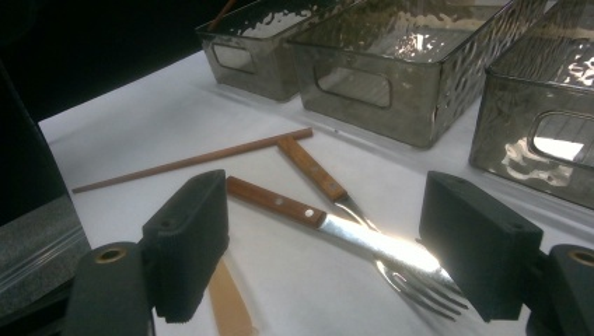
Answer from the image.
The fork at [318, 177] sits 23.9 centimeters from the camera.
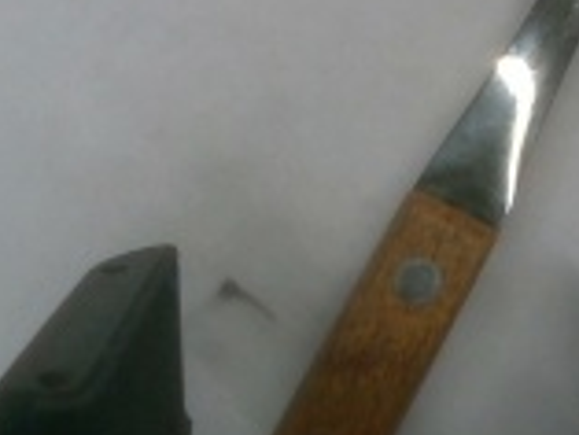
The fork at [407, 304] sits 10.4 centimeters from the camera.
